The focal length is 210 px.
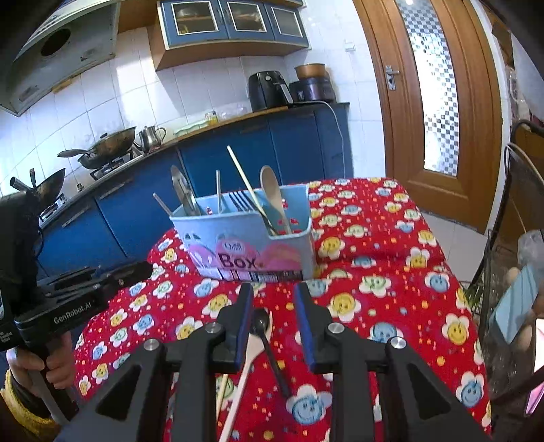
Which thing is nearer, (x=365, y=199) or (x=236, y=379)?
(x=236, y=379)

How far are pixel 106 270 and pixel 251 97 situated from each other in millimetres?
1377

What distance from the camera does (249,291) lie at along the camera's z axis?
107mm

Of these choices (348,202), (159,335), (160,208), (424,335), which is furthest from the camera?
(160,208)

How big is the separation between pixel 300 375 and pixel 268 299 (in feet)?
0.35

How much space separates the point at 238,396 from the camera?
0.15 meters

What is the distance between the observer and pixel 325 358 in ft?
0.22

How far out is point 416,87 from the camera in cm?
79.9

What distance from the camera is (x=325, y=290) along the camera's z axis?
23.8 cm

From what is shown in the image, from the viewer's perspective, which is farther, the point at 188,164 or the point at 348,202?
the point at 188,164

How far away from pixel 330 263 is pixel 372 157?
1.40 metres

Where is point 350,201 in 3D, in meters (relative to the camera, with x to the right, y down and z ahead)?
(0.160, -0.072, 0.405)

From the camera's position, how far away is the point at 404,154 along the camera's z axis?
114.4 centimetres

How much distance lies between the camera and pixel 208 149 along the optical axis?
0.79 metres

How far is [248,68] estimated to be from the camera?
1.18 meters

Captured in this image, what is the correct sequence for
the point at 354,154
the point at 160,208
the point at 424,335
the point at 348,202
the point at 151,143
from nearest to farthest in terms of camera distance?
the point at 424,335
the point at 348,202
the point at 160,208
the point at 151,143
the point at 354,154

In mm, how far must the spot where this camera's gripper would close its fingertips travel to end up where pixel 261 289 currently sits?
145

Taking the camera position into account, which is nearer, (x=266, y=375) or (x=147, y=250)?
(x=266, y=375)

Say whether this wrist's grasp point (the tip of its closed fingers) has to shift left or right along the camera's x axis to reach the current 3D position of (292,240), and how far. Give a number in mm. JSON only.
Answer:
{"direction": "right", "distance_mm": 22}

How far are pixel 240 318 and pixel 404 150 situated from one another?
152.1cm

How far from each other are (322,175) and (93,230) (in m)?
1.30

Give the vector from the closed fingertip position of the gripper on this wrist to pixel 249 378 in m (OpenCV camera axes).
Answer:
(-0.024, 0.102, 0.039)

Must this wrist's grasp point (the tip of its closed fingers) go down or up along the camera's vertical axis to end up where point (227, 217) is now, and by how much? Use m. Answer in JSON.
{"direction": "up", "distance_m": 0.057}

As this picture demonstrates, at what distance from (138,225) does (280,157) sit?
0.77 meters

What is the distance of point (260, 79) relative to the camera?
1006 millimetres

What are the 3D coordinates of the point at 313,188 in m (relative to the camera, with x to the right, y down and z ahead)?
(0.100, -0.116, 0.493)

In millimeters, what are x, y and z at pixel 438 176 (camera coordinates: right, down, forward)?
(1108, -395, 1023)
